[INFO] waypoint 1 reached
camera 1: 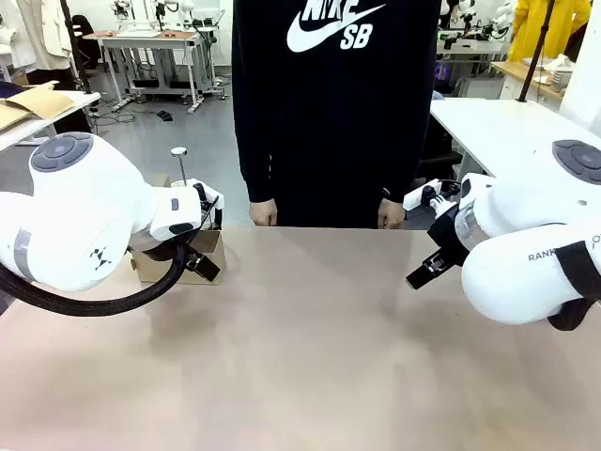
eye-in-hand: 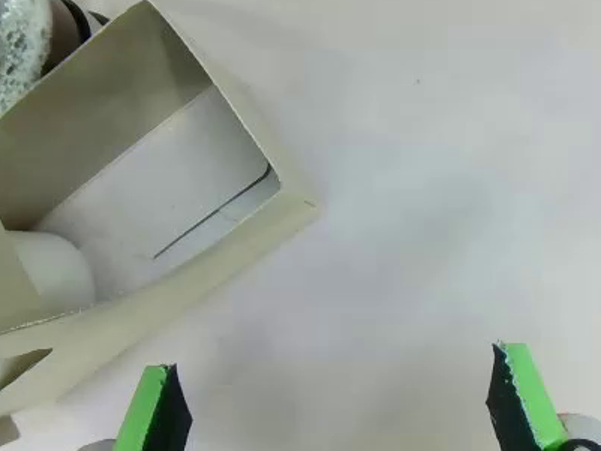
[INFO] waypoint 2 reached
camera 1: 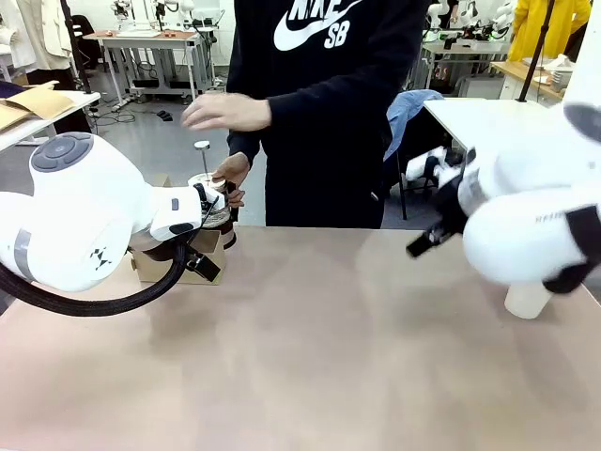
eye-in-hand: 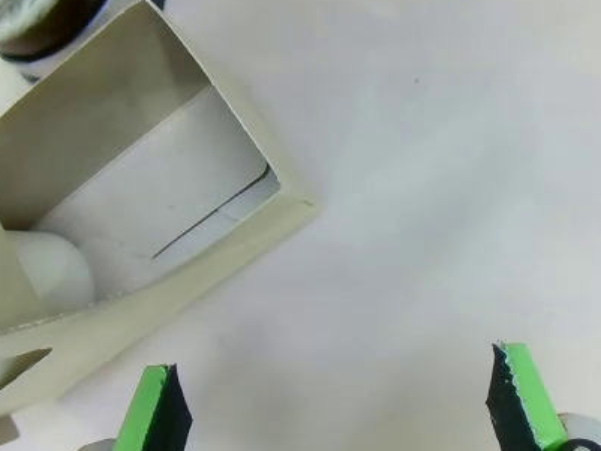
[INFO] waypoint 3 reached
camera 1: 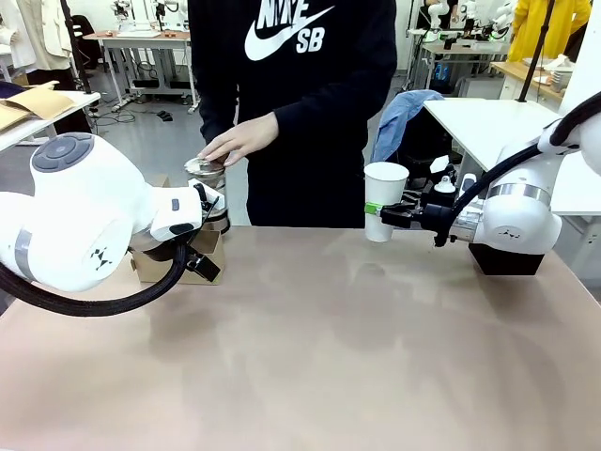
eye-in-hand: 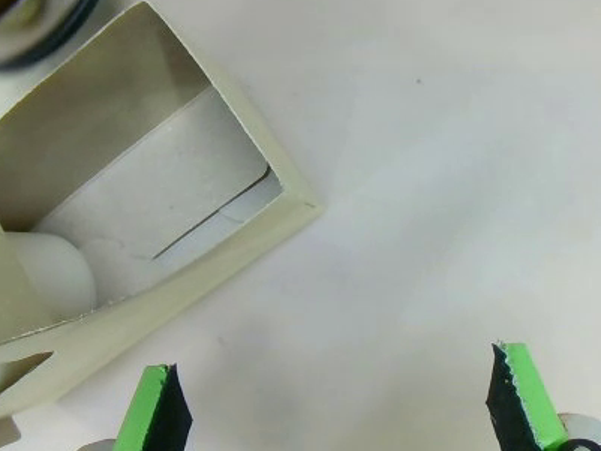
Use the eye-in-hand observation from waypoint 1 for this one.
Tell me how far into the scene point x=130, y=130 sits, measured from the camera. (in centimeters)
24.7
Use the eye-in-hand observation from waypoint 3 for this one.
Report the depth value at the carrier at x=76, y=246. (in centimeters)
26.8
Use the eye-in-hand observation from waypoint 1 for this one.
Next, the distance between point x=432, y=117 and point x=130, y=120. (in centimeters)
13.8
